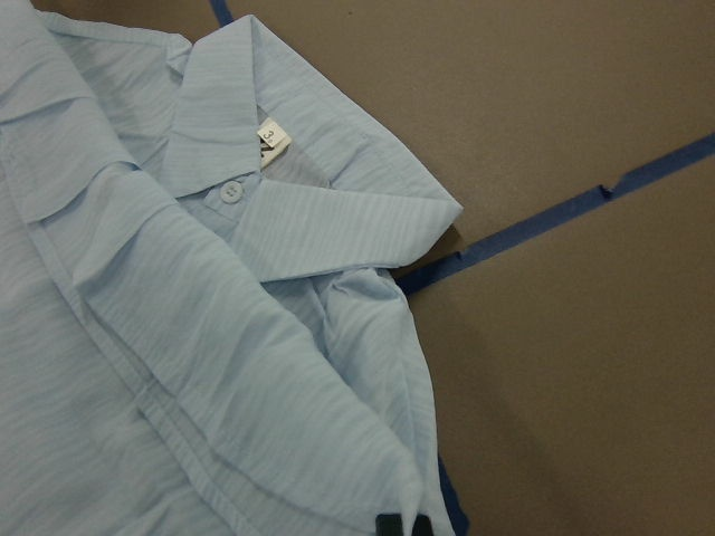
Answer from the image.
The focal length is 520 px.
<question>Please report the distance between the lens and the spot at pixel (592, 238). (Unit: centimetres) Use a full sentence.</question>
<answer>The spot at pixel (592, 238) is at a depth of 23.1 centimetres.</answer>
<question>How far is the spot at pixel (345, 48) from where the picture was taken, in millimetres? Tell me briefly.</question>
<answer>The spot at pixel (345, 48) sits 313 millimetres from the camera.</answer>
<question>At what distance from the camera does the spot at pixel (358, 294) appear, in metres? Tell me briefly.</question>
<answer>The spot at pixel (358, 294) sits 0.229 metres from the camera.</answer>
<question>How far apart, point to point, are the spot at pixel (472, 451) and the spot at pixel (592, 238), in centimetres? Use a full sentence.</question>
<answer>The distance of the spot at pixel (472, 451) from the spot at pixel (592, 238) is about 10.8 centimetres.</answer>
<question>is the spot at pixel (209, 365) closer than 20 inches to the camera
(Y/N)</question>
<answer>Y</answer>
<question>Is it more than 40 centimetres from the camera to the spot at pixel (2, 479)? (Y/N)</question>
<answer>N</answer>
